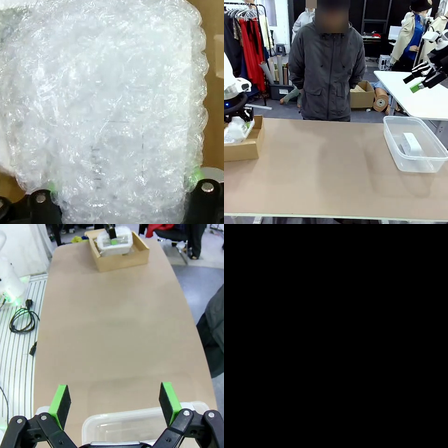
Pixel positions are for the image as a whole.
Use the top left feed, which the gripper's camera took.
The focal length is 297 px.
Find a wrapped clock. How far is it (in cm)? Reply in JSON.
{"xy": [114, 116], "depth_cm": 11.0}
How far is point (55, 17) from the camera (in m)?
0.120
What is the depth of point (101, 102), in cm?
11.1
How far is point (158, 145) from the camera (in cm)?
10.9
